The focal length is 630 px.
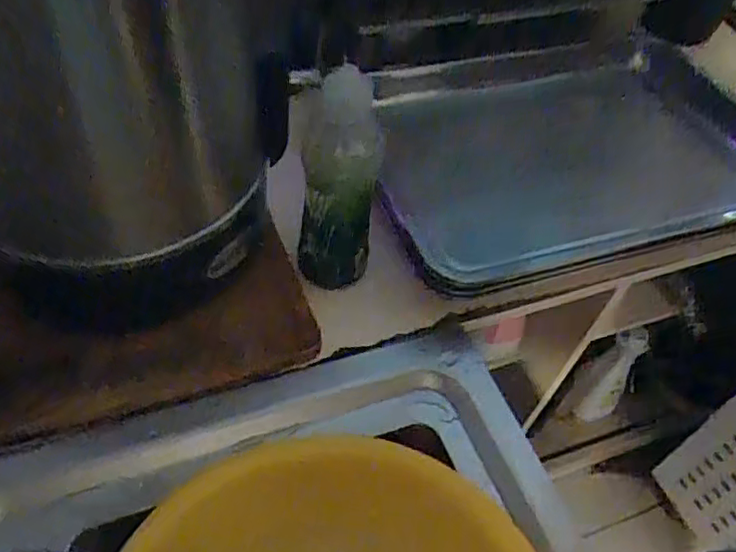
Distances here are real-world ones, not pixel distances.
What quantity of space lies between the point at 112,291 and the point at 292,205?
7.33 inches

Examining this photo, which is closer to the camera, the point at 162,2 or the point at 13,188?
the point at 162,2

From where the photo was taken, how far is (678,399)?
132.2 centimetres

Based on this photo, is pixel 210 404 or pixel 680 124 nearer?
pixel 210 404

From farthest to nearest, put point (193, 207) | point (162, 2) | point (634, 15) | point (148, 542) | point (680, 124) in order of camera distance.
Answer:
point (680, 124), point (634, 15), point (193, 207), point (148, 542), point (162, 2)

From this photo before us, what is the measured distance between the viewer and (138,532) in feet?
1.56

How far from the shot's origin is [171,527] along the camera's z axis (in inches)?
19.03

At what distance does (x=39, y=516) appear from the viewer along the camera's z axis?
46.8 centimetres

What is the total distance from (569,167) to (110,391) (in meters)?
0.72

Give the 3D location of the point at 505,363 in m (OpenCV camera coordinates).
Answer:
(0.215, 0.137, 0.992)

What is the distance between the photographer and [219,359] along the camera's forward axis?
54.7 cm

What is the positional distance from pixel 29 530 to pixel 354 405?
277 millimetres

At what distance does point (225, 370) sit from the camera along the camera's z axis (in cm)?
54.6

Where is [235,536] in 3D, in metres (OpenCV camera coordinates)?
(-0.106, 0.208, 0.494)

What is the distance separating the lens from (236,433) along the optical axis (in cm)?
52.7

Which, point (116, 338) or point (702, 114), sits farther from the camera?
point (702, 114)

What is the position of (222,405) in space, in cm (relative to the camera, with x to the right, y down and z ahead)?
(-12.6, 11.2, 53.4)

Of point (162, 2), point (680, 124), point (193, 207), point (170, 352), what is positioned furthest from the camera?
point (680, 124)

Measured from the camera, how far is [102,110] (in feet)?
1.85

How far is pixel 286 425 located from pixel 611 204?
0.74 m

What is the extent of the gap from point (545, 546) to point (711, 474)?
0.42 meters

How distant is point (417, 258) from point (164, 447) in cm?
28.8

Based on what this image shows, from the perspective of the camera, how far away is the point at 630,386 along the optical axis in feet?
4.28
